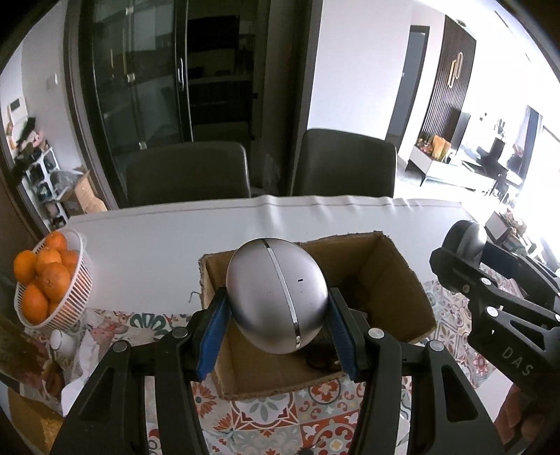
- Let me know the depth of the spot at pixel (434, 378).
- 44 millimetres
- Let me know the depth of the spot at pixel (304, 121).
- 1151 millimetres
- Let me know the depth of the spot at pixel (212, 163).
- 514 millimetres
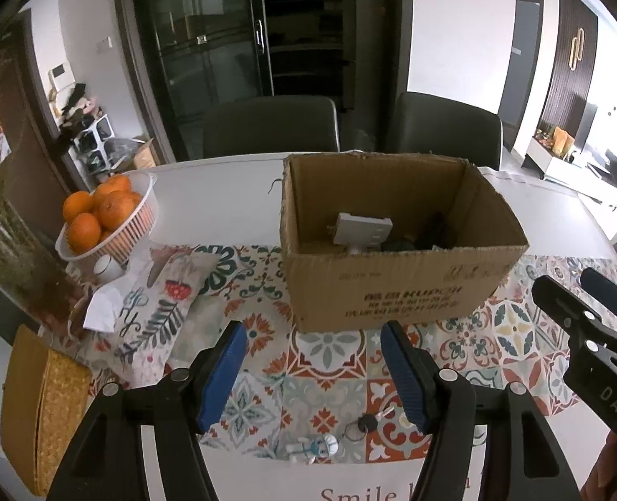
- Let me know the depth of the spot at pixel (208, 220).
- 443 millimetres
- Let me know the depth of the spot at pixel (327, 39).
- 1219 millimetres
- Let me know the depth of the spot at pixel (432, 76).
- 998 millimetres
